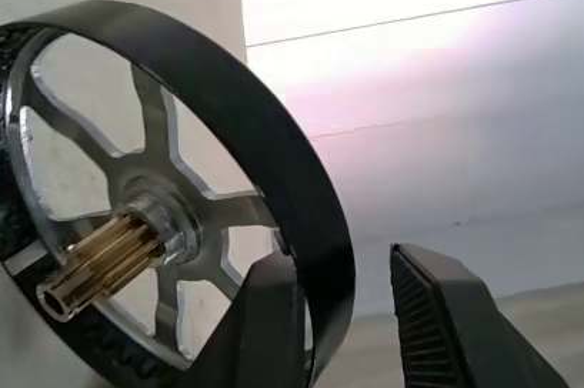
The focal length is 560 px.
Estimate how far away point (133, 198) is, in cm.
11.7
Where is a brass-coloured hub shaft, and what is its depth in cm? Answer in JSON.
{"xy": [106, 261], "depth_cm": 10.9}
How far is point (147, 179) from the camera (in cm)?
11.5
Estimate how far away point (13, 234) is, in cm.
12.4
